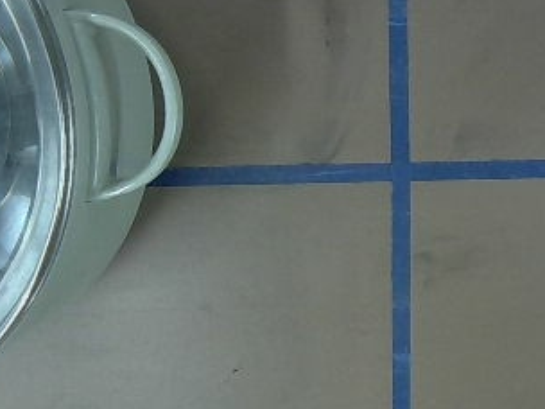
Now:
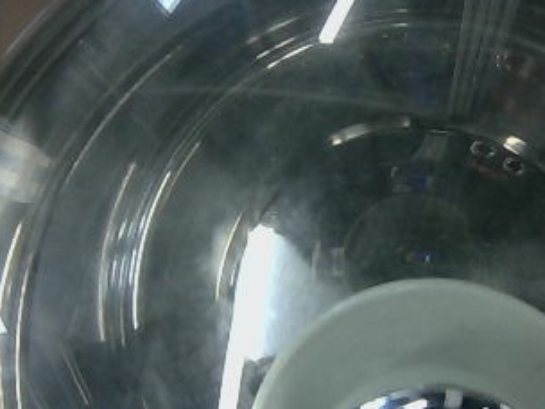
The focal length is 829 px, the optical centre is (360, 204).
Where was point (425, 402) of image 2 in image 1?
out of view
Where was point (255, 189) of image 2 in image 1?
out of view
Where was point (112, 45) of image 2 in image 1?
out of view
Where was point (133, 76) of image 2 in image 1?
out of view
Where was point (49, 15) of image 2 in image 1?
out of view
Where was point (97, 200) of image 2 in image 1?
out of view
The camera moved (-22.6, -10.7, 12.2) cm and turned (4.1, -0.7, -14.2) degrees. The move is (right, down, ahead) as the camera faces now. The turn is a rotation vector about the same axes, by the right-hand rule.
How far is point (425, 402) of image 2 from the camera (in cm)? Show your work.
Same point in image 1: out of view, so can't triangulate
Depth ~ 14.1 cm
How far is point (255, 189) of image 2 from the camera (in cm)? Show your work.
Same point in image 1: out of view, so can't triangulate
Depth ~ 26.1 cm
